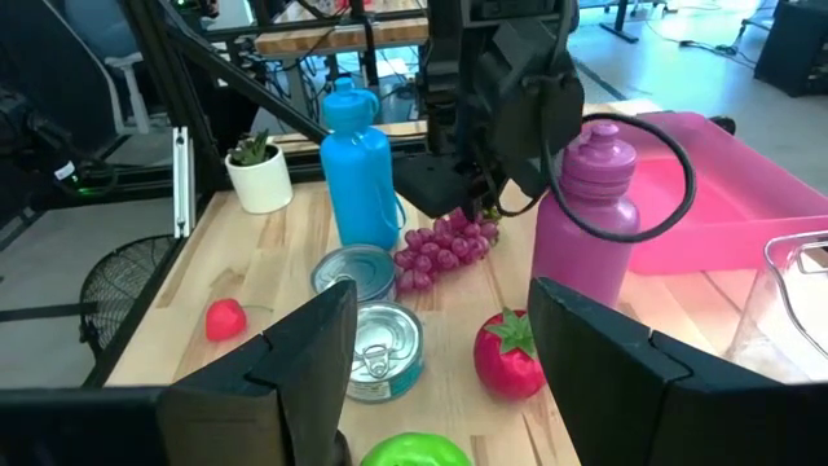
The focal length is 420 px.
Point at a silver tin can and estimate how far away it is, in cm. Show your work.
Position in the image: (357, 263)
Edges: (312, 273), (393, 273)
Span in the image = 393 - 312 = 81 px
Physical span ≈ 8.3 cm
Distance from the camera = focal length · physical span / span in the image = 420 · 8.3 / 81 = 43.0 cm
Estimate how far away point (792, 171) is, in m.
2.069
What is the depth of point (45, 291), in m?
1.769
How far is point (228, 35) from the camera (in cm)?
153.5
